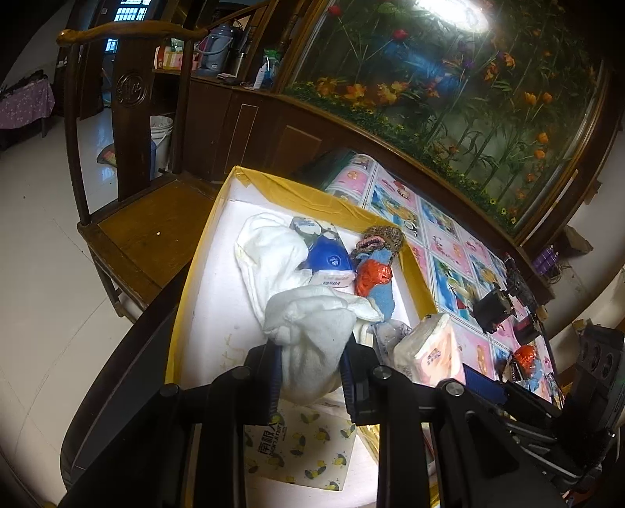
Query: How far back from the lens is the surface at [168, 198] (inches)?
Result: about 24.4 inches
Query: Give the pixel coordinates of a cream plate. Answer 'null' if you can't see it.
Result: null
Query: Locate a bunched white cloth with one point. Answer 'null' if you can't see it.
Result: [313, 332]
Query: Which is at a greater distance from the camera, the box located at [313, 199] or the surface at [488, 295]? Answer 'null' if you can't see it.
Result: the surface at [488, 295]
